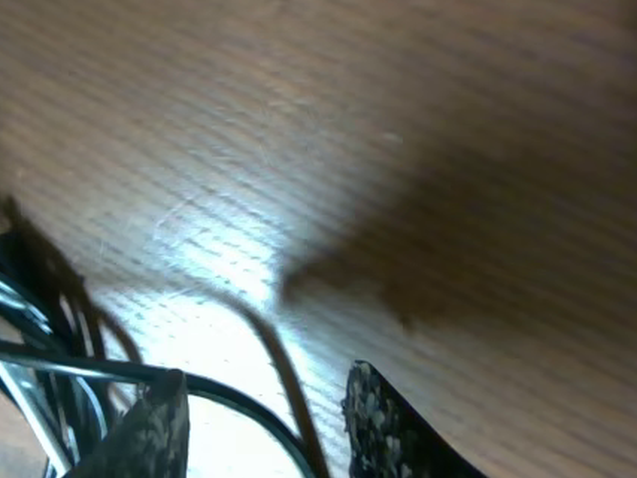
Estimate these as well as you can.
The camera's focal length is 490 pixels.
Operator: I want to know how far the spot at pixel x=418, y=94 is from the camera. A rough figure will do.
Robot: 11 cm
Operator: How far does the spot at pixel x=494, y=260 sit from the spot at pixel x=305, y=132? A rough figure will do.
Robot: 5 cm
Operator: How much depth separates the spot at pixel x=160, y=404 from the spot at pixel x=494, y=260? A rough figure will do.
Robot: 4 cm
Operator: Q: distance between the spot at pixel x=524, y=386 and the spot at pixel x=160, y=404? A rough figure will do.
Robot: 8 cm
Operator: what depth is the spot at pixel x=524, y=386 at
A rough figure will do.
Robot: 12 cm
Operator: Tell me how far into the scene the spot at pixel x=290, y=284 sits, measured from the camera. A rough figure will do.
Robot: 12 cm
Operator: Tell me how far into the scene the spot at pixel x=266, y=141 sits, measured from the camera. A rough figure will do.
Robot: 12 cm
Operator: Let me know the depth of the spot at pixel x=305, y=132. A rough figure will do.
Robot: 11 cm
